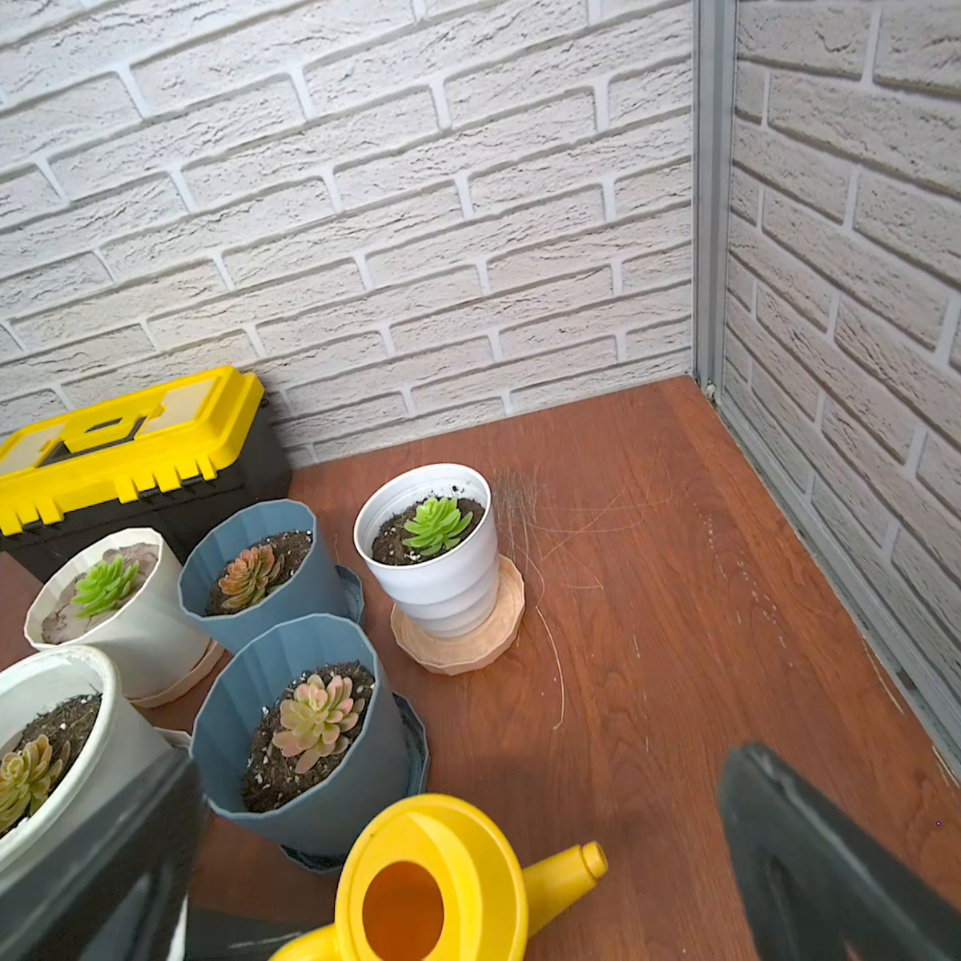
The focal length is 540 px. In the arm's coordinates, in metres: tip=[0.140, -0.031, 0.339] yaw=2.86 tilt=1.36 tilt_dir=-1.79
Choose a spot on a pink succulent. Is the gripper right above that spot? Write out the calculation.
Pink succulent: pixel (317, 719)
Going straight down, the gripper lands: below the image
Gap right in the image ~ -0.177 m
Gap up in the image ~ 0.154 m
Image right, in the arm's axes = (cos(yaw), sin(yaw)) = (cos(2.86), sin(2.86)) = (-0.961, 0.278)
Image up, in the arm's axes = (-sin(yaw), cos(yaw)) = (-0.278, -0.961)
Move = gap right * image right + gap up * image up = -0.177 * (-0.961, 0.278) + 0.154 * (-0.278, -0.961) = (0.127, -0.197) m
New position = tip + move = (0.140, -0.031) + (0.127, -0.197) = (0.267, -0.228) m
Distance to move = sqrt(0.127**2 + (-0.197)**2) = 0.234 m
Lined up (within 0.02 m)? 0.234 >= 0.02, so no
